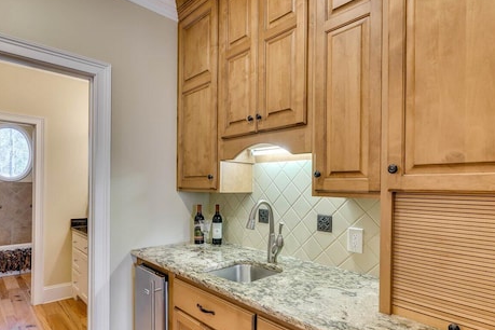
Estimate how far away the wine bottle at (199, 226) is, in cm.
232.9
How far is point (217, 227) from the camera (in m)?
2.299
